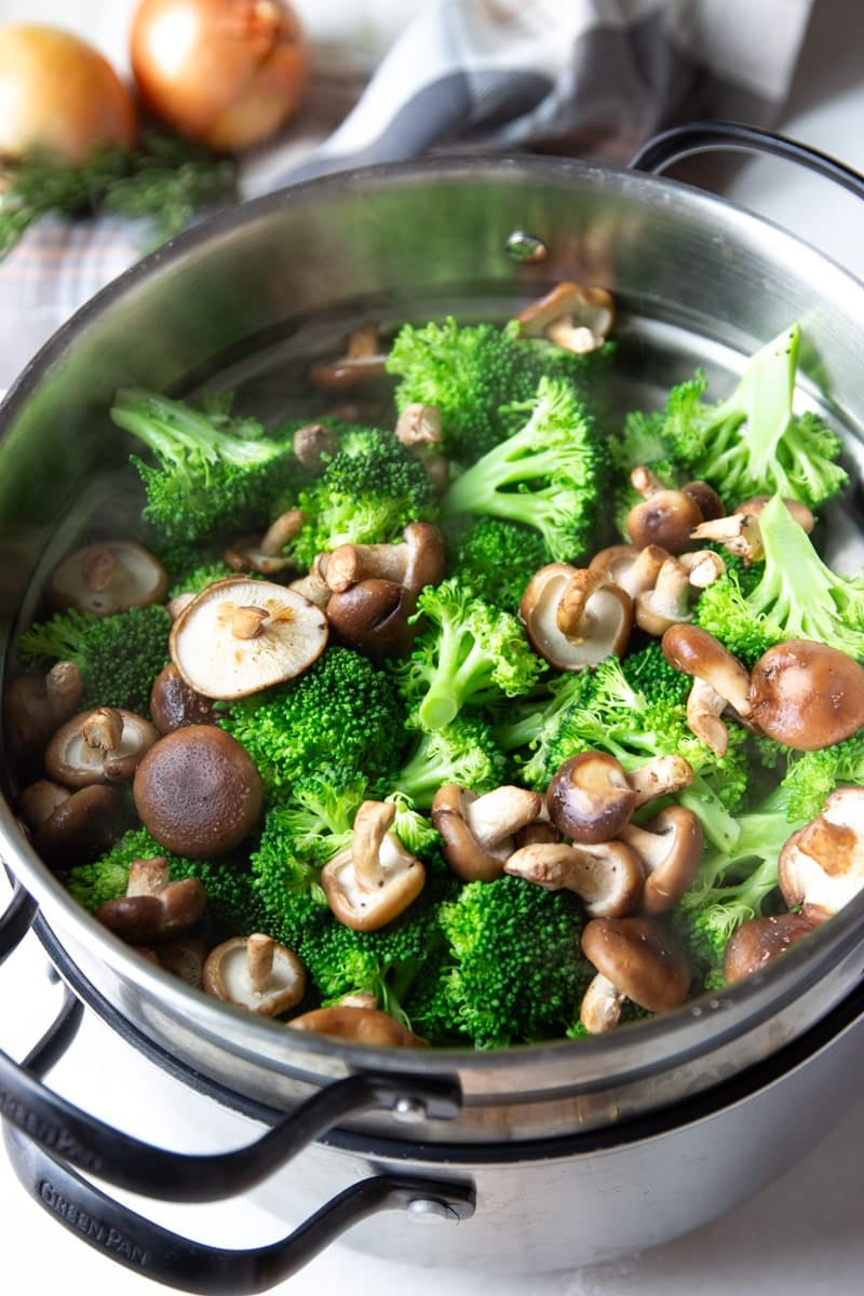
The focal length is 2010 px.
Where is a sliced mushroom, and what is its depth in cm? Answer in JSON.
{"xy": [245, 636], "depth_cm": 52.6}
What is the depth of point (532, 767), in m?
0.525
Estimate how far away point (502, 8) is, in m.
0.745
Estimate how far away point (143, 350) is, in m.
0.585
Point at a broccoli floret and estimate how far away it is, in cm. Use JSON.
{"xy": [480, 377], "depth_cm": 58.3}
